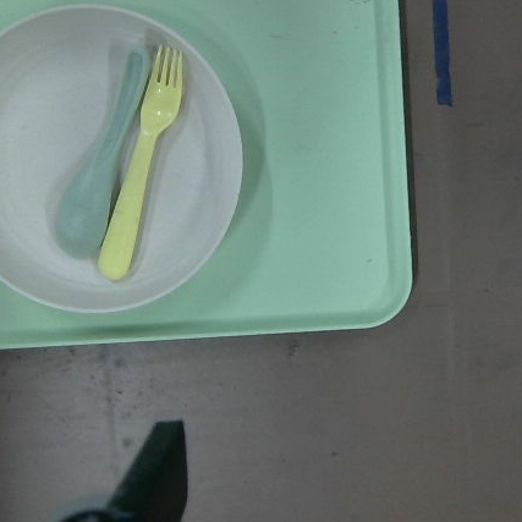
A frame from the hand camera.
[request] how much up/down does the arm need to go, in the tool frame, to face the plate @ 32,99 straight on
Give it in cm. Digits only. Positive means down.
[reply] -12.4
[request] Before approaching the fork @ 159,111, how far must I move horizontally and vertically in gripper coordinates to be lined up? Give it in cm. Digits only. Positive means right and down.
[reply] (-11.3, -11.5)
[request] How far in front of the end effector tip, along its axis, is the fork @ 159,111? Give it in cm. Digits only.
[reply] 22.0
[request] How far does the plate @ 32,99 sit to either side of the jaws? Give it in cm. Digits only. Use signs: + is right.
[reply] -20.0
